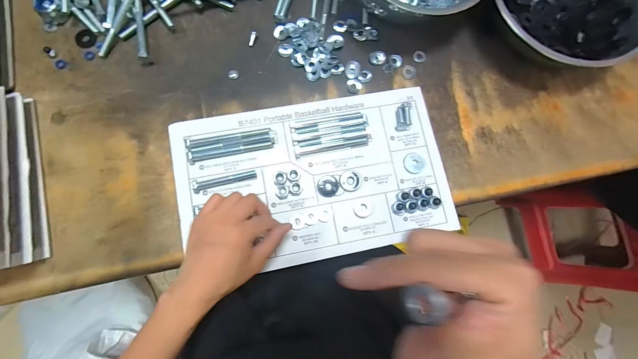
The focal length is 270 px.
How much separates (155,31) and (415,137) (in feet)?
1.41

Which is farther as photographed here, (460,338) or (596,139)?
(596,139)

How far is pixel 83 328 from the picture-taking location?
2.957ft

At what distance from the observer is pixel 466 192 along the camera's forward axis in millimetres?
403

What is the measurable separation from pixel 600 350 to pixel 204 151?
1.69m

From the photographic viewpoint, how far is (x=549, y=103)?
43.2cm

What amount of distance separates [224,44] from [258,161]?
193 mm

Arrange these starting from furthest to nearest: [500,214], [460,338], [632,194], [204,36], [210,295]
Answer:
[500,214] > [632,194] > [204,36] > [210,295] > [460,338]

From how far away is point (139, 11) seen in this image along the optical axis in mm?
405

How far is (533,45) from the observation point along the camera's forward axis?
37.3 cm

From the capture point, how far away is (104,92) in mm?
399

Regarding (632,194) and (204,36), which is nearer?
(204,36)

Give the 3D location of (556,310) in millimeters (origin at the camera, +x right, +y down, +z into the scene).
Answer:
(984, 542, 1125)

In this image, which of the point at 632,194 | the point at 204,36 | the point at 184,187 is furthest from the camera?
the point at 632,194

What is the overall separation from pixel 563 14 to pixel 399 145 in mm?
345

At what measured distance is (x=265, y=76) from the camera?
416mm

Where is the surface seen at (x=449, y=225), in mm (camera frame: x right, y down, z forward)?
(186, 65, 386)

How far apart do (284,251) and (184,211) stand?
14.7cm

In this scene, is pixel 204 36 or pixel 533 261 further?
pixel 533 261

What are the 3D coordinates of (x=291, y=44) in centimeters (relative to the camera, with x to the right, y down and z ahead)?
(-4.3, -20.9, 41.9)

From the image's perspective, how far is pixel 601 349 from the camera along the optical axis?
3.697 ft

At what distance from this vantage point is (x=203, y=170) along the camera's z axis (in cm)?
38.5

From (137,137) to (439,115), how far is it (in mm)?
450
